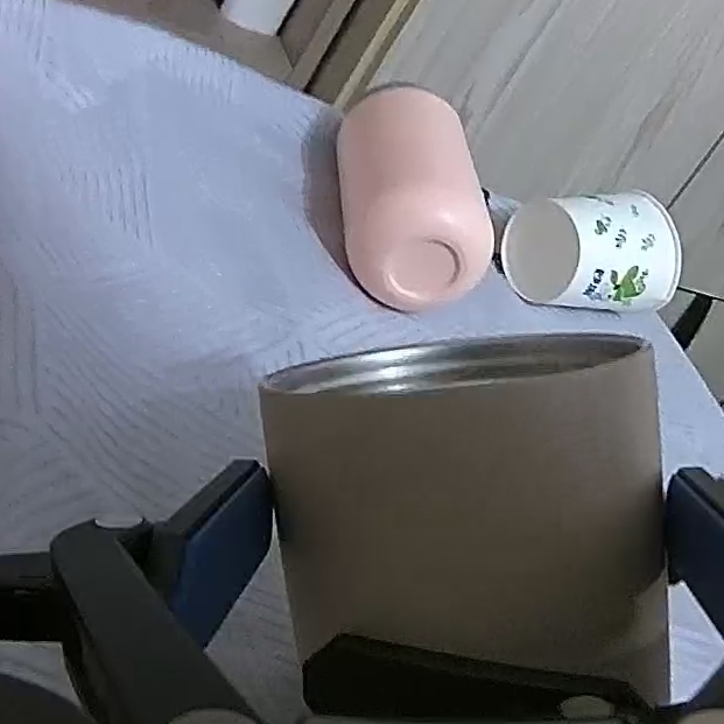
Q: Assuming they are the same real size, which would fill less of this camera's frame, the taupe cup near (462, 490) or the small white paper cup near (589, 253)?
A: The small white paper cup.
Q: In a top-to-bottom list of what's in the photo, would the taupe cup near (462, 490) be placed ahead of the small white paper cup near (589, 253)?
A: No.
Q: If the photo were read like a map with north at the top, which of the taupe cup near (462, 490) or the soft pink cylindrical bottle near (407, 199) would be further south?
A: The taupe cup.
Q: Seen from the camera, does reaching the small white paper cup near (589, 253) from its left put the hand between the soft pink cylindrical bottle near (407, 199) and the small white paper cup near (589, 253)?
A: Yes.
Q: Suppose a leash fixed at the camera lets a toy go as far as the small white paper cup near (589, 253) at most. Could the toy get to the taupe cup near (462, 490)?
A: Yes.
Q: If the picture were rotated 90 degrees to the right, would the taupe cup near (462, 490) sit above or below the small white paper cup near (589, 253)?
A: Above.
